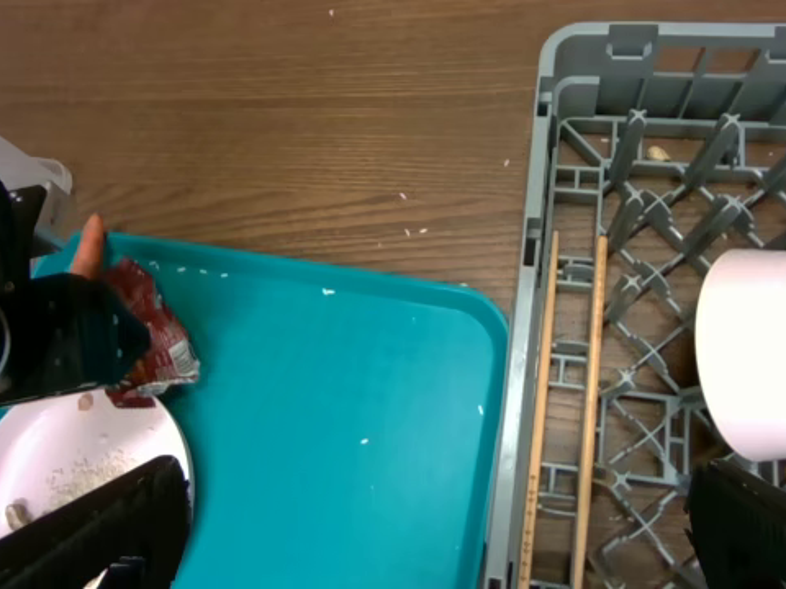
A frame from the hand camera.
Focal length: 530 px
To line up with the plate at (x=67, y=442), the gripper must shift left.
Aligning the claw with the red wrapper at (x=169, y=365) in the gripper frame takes 0.198 m to the left and 0.137 m down.
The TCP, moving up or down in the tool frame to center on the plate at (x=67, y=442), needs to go 0.207 m down.
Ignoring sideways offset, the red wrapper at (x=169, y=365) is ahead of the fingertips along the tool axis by 0.255 m.
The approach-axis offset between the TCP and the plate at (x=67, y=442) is 0.253 m.
